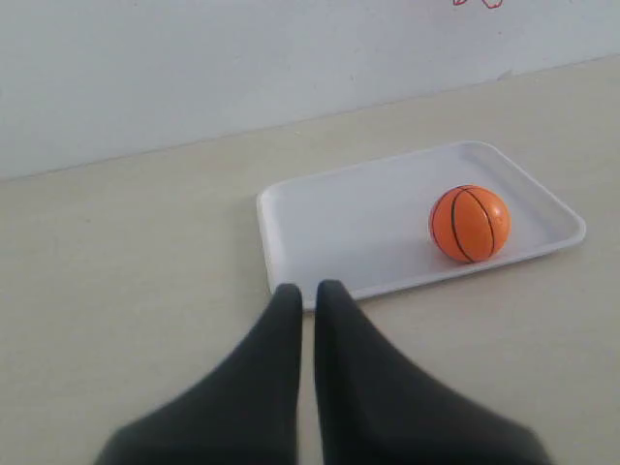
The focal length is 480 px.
The distance from the camera to the surface at <30, 104> minus the distance to the white tray at <357, 222> comes out to one hundred seventy millimetres.
The distance from the camera to the surface at <509, 298> minus the distance to the surface at <337, 392> comes out to two hundred seventy-eight millimetres.
The distance from the camera to the surface at <174, 127> minus the distance to the surface at <208, 271> comes out to two hundred thirty-nine millimetres.
The straight-line distance between the surface at <337, 392> and the white tray at <357, 222> is three hundred eighty-nine millimetres.
The surface at <29, 83> has a depth from the camera of six hundred fourteen millimetres.
The distance from the camera to the surface at <278, 56> is six hundred thirty-six millimetres.
The actual distance between the surface at <509, 298> and the surface at <278, 56> is close to four hundred thirty-four millimetres.
